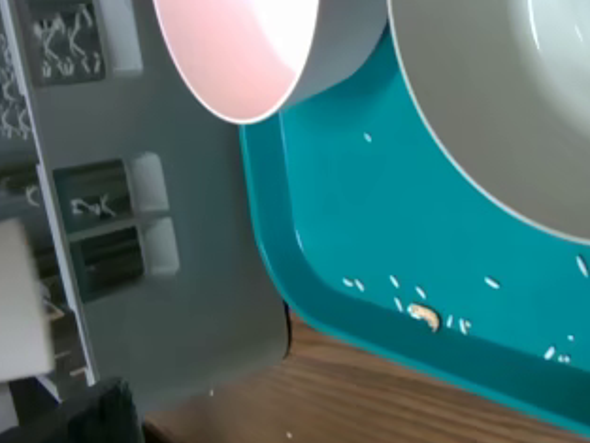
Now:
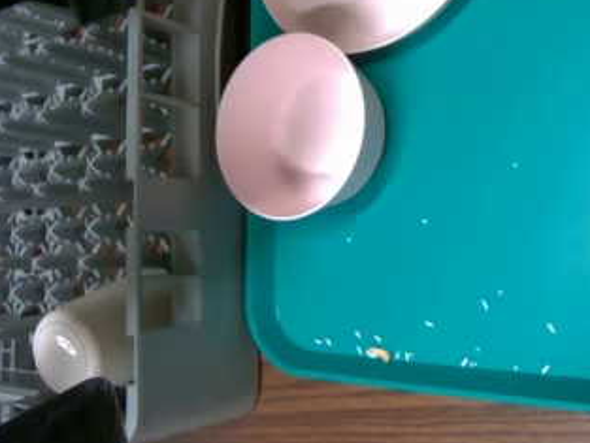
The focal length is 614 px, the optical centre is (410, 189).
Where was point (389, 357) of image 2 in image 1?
[438, 322]
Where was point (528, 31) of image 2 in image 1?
out of view
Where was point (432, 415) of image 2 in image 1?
[505, 413]
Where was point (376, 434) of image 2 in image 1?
[432, 417]
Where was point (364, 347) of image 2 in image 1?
[404, 302]
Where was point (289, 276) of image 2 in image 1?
[304, 189]
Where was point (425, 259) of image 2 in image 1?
hidden
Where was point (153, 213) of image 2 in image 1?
[71, 130]
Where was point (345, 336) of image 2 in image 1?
[379, 281]
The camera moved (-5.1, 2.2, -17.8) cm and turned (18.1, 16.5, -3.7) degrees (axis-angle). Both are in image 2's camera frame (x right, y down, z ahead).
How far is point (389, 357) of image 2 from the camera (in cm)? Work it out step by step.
Match in image 1: (438, 322)
Lens distortion: small
Without the rotation = (438, 322) rotated by (-18.1, -16.5, 3.7) degrees = (231, 554)
Disparity in y = 554 − 357 = 197 px
Pixels from centre = 554 − 189 = 365 px
Depth = (focal length × move down − pixels from centre × move ahead) ÷ disparity = (614 × 2.2 − 365 × (-17.8)) ÷ 197 = (1350.8 − (-6497)) ÷ 197 = 7847.8 ÷ 197 = 39.8 cm
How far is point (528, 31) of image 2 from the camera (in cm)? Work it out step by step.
Match in image 1: out of view, so can't triangulate
Depth ≈ 36.8 cm
